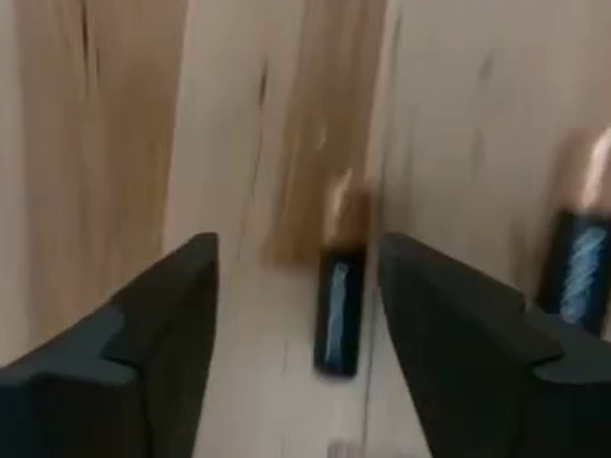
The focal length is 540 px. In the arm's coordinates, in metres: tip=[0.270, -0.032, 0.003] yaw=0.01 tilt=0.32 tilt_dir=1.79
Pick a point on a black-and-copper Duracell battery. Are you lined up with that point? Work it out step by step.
Black-and-copper Duracell battery: pixel (603, 158)
Where the gripper would land: (305, 244)
Gap right in the image: about 0.067 m
Gap up in the image: about 0.020 m
Image right, in the arm's axes = (cos(yaw), sin(yaw)) = (cos(0.01), sin(0.01)) = (1.000, 0.010)
Image up, in the arm's axes = (-sin(yaw), cos(yaw)) = (-0.010, 1.000)
Move = gap right * image right + gap up * image up = 0.067 * (1.000, 0.010) + 0.020 * (-0.010, 1.000) = (0.067, 0.021) m
Target = tip + move = (0.270, -0.032) + (0.067, 0.021) = (0.337, -0.011) m
Distance to move = sqrt(0.067^2 + 0.021^2) = 0.070 m
Lined up (within 0.02 m)? 0.070 >= 0.02, so no
